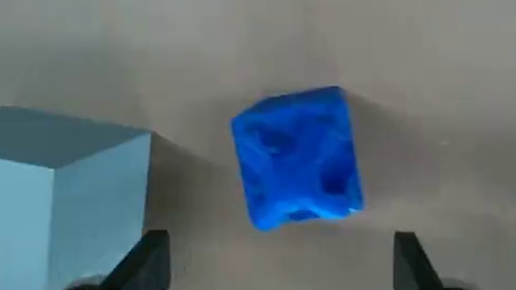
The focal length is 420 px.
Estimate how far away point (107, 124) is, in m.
0.23
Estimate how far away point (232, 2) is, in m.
0.22
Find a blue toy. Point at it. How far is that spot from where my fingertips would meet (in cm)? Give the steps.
Where the fingertips would meet: pixel (283, 240), depth ≈ 15.6 cm
Blue toy: pixel (293, 138), depth ≈ 14.9 cm
Ahead = object depth - fingertip depth = 14.9 - 15.6 = -0.7 cm
Right of the fingertips ≈ 0.4 cm
Down from the fingertips ≈ -3.9 cm
Total distance = √(ahead² + right² + down²) = √((-0.7)² + 0.4² + (-3.9)²) = 4.0 cm
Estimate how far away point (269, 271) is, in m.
0.24
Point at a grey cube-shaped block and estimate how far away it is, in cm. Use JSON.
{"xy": [55, 184], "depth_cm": 15.5}
